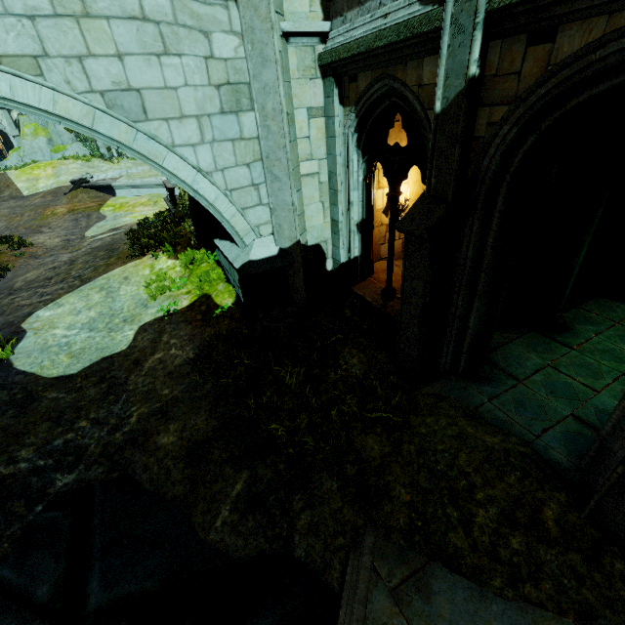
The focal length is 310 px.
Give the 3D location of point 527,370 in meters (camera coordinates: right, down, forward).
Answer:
(3.95, 1.07, 5.74)

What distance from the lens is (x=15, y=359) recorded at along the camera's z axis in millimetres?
7625

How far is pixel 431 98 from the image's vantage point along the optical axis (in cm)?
423

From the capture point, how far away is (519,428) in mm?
4828

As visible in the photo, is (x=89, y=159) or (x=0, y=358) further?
(x=89, y=159)

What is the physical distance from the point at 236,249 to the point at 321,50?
13.6 ft

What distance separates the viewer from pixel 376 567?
366 centimetres

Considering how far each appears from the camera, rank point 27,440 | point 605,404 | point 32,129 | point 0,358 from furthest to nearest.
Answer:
1. point 32,129
2. point 0,358
3. point 27,440
4. point 605,404

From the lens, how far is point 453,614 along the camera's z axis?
3.28 m

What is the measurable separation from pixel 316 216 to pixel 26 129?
127ft

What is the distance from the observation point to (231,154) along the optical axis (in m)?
6.03

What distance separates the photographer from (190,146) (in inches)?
223

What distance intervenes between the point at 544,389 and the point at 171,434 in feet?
21.8

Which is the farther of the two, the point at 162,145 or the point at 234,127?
the point at 234,127

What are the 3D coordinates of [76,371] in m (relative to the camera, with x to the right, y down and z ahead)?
(-5.45, 1.37, 7.23)

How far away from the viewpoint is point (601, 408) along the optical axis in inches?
195

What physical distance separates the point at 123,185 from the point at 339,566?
24613 mm

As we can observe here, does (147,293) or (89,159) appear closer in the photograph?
(147,293)

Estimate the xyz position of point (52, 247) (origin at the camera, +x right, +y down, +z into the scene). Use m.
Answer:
(-12.54, -3.13, 15.06)

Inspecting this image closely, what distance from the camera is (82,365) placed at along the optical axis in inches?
290

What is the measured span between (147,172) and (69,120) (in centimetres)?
2418

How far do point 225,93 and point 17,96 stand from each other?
297cm

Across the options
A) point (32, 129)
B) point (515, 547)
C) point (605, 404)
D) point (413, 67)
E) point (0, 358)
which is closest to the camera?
point (515, 547)
